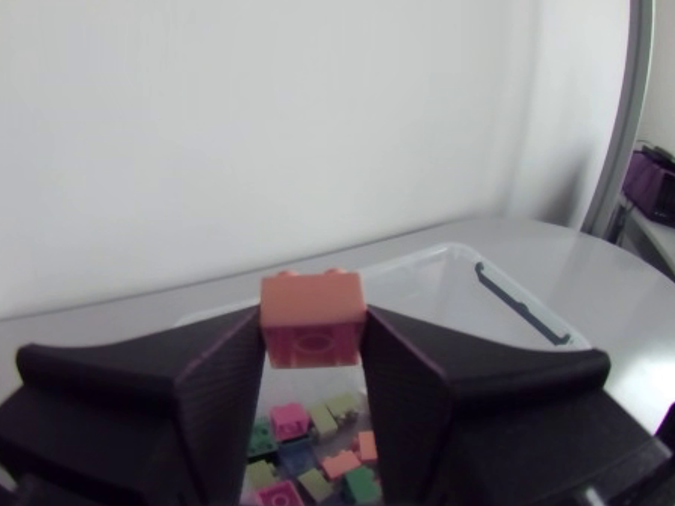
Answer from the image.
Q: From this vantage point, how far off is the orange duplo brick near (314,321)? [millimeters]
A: 100 millimeters or so.
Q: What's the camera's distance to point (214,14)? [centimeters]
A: Roughly 32.1 centimeters from the viewpoint.
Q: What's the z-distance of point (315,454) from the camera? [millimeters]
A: 296 millimeters, roughly.
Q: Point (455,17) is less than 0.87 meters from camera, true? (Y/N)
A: Y.
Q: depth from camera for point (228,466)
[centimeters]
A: Looks like 6.8 centimeters.
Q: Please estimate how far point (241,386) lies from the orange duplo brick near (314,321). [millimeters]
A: Somewhere around 30 millimeters.
